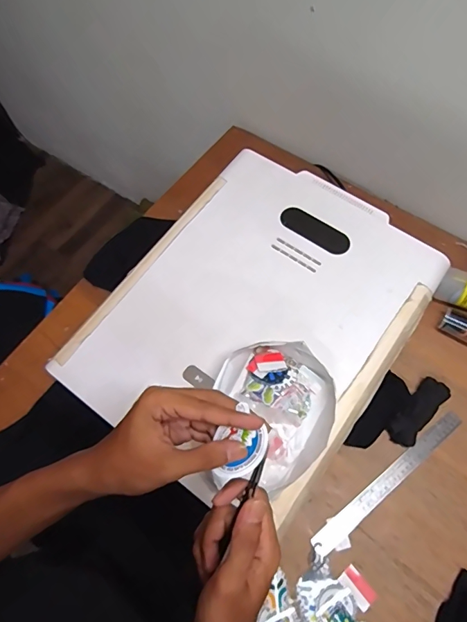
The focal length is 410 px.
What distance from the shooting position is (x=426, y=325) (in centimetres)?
80.2

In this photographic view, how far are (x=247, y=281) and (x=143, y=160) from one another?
5.089 ft

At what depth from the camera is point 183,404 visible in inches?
13.38

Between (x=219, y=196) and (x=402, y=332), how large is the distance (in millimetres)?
371

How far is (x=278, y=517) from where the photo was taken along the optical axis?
51.7 centimetres

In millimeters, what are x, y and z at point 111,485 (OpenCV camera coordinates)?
(-99, 143, 337)

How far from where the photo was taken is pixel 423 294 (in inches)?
24.44

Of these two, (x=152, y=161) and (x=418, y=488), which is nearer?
(x=418, y=488)

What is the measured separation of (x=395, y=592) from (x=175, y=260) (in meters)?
0.612

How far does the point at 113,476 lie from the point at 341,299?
420mm

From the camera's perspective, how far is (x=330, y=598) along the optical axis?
0.623m

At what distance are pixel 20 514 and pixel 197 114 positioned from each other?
176.4 centimetres

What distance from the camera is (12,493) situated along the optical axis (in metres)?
0.350

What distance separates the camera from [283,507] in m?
0.520

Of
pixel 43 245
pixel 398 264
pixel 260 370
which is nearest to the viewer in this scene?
pixel 260 370

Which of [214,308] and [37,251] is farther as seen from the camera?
[37,251]

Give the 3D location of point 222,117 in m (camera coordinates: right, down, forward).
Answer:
(-0.047, -0.848, 1.806)

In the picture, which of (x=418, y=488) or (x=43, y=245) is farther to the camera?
(x=43, y=245)

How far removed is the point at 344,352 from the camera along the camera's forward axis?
0.597 metres

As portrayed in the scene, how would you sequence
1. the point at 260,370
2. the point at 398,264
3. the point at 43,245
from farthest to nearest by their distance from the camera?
1. the point at 43,245
2. the point at 398,264
3. the point at 260,370

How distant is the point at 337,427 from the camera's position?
55.5cm

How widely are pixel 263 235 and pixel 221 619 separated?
512mm

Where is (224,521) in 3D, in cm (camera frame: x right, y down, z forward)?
(-0.8, 17.7, 34.5)
